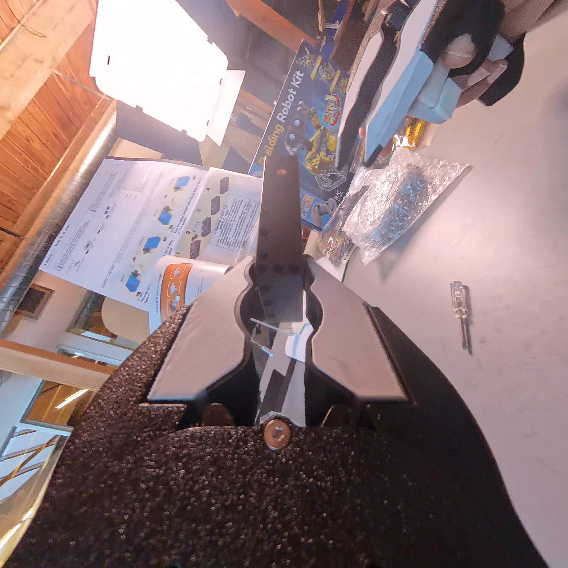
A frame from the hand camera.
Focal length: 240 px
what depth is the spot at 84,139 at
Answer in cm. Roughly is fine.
335 cm
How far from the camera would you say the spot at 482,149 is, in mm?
251 mm
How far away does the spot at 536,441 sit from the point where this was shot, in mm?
137 mm
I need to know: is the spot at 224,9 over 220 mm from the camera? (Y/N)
Y
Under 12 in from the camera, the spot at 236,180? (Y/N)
N
